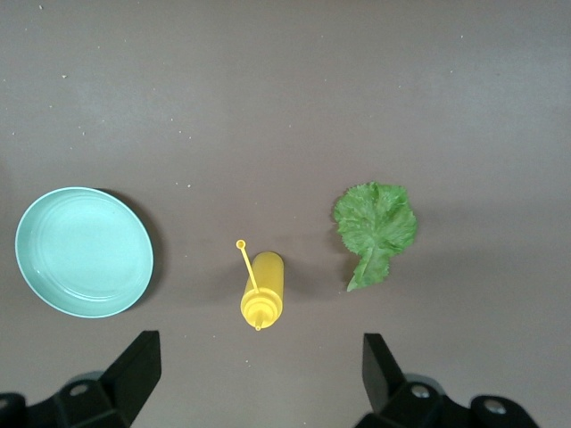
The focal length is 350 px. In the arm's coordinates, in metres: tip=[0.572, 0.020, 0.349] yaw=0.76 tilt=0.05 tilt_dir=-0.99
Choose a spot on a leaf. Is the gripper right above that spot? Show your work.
Leaf: pixel (376, 218)
Going straight down, the gripper lands at: (280, 216)
Offset right in the picture ≈ 0.139 m
Offset up in the picture ≈ -0.004 m
Picture right, in the arm's axes = (cos(yaw), sin(yaw)) = (cos(0.76), sin(0.76)) = (0.725, 0.689)
Picture up, in the arm's axes = (-sin(yaw), cos(yaw)) = (-0.689, 0.725)
Move = offset right × picture right + offset up × picture up = 0.139 × (0.725, 0.689) + (-0.004) × (-0.689, 0.725) = (0.104, 0.093) m
Target = tip + move = (0.572, 0.020) + (0.104, 0.093) = (0.676, 0.113) m
Length of the move = √(0.104² + 0.093²) = 0.140 m
Lined up (within 0.02 m)? 0.140 ≥ 0.02, so no
